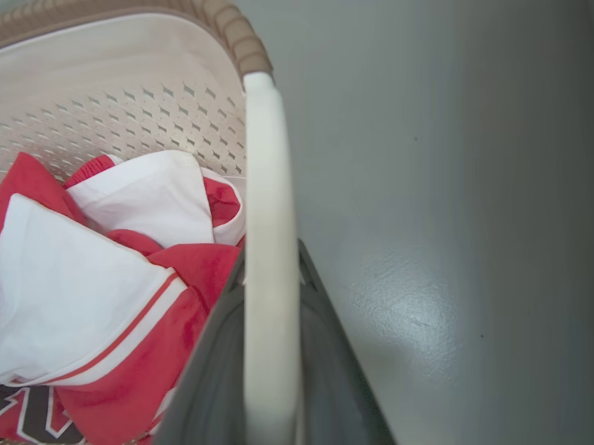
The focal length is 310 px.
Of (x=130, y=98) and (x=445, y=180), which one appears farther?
(x=445, y=180)

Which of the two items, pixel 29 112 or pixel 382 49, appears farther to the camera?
pixel 382 49

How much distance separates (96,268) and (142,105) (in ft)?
0.328

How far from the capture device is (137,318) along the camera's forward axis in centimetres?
17.1

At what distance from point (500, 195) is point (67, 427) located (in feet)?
1.020

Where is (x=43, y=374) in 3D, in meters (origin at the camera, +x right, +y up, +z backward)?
(-0.152, -0.092, -0.163)

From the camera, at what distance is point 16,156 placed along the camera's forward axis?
0.191 m

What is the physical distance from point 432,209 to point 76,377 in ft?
0.830

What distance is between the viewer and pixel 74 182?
190 mm

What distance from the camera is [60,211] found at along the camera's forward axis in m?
0.178

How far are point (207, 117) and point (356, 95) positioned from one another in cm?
13.3

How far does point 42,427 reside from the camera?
0.158 m

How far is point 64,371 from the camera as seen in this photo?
6.44 inches

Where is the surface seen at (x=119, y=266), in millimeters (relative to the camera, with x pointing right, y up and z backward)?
(-105, -27, -170)

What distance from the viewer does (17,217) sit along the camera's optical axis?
16.5 cm

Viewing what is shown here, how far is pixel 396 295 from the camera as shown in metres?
0.218

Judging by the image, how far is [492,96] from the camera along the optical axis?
220mm

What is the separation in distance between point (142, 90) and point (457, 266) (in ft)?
0.720

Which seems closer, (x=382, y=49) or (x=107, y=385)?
(x=107, y=385)

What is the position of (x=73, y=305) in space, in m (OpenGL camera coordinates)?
(-0.134, -0.050, -0.168)

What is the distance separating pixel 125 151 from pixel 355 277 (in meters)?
0.184
